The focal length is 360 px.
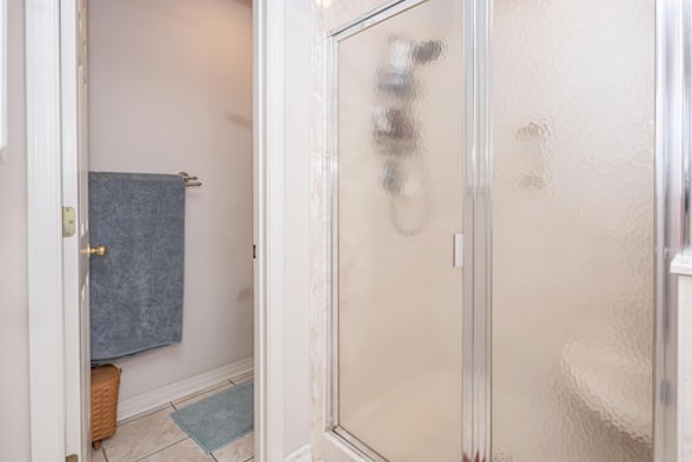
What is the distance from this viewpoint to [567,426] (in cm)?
97

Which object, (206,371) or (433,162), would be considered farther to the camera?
(206,371)

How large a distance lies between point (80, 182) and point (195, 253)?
1105 mm

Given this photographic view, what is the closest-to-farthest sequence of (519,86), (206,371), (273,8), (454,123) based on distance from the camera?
(519,86) → (454,123) → (273,8) → (206,371)

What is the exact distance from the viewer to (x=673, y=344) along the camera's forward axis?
763mm

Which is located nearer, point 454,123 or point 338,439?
point 454,123

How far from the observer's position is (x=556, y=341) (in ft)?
3.19

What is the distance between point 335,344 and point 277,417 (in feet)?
1.25

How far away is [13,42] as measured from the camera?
1060 millimetres

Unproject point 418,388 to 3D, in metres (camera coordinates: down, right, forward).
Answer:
(0.61, 0.29, 1.40)

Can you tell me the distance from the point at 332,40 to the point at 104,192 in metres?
1.40

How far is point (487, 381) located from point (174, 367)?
76.4 inches

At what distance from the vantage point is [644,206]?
0.80 m

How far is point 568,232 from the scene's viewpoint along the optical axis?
933mm

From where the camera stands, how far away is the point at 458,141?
119 cm

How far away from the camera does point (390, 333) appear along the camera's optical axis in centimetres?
149

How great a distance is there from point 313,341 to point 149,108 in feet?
5.33

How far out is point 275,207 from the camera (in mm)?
1535

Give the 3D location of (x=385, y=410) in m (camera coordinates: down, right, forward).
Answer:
(0.75, 0.17, 1.53)

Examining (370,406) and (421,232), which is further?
(370,406)

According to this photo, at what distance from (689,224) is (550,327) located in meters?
0.42

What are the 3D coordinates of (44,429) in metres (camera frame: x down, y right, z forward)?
(0.58, -0.88, 1.16)

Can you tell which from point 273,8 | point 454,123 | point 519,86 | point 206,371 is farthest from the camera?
point 206,371
